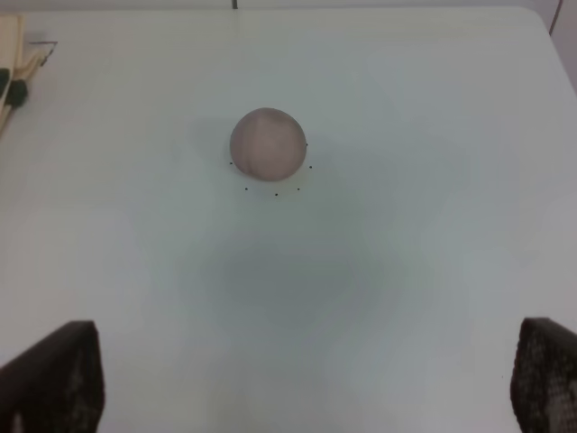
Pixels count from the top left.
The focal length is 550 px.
Query: Tell me by how much the surface at (440, 133) is farther from the camera than the surface at (194, 411). Report lengths in cm. Roughly is fine. Spell it out.
Result: Eighteen centimetres.
Query: depth from camera for the surface at (422, 108)
Report lengths in cm. Roughly is fine. Spell it out.
Result: Fifty-eight centimetres.
Query: Estimate depth: the surface at (207, 216). Report lengths in cm. Roughly is fine. Spell it out.
Result: Forty-nine centimetres.
